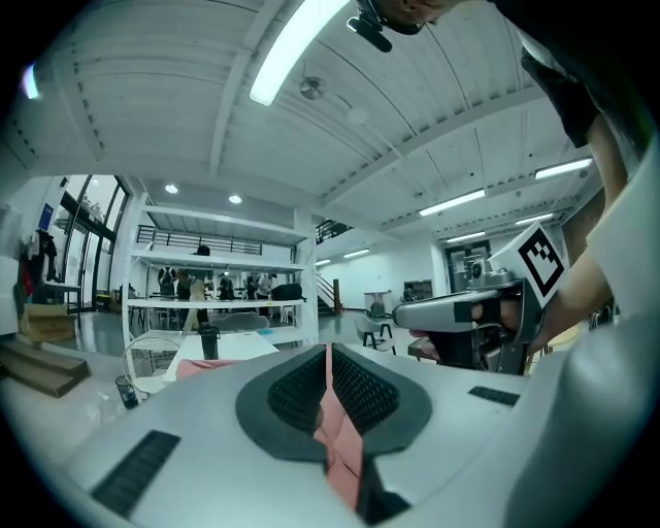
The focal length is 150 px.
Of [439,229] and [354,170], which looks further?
[439,229]

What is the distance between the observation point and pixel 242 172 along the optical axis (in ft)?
6.678

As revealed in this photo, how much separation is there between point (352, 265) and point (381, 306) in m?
1.917

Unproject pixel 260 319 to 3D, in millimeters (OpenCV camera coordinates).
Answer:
(-1003, 762, 2048)

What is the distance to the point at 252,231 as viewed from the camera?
1.749 meters

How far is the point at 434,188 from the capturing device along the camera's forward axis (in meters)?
2.492

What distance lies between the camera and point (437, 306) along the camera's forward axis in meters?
0.131

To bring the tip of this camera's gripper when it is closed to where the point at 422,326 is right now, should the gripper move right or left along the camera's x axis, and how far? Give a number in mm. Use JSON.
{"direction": "right", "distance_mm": 83}

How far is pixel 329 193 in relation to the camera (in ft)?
9.077

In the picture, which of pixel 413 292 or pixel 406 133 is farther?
pixel 413 292

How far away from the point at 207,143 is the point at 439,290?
20.255 ft

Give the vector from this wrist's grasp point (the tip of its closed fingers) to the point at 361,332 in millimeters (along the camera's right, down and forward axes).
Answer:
(372, 771, 1704)

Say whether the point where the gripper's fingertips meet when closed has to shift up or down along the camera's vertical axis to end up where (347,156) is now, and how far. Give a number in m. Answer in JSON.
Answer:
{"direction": "up", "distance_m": 1.597}

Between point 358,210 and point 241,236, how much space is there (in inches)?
101.97

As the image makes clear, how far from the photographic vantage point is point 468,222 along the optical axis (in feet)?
12.656

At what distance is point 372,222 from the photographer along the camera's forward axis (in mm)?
3958

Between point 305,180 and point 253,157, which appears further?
point 305,180

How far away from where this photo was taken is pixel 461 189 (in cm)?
237.5

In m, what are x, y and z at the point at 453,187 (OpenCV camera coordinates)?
(2.377, -1.534, 2.366)

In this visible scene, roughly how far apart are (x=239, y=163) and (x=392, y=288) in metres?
5.014

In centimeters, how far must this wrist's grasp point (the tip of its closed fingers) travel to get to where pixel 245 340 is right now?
127.0

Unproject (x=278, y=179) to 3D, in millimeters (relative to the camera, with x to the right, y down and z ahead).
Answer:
(-859, -1435, 2325)

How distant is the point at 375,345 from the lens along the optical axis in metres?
1.647

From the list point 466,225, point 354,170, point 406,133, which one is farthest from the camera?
point 466,225

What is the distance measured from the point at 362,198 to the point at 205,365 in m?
3.294

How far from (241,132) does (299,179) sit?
1.164m

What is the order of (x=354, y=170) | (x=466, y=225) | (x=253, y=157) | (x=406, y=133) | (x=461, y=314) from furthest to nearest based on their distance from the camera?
1. (x=466, y=225)
2. (x=354, y=170)
3. (x=253, y=157)
4. (x=406, y=133)
5. (x=461, y=314)
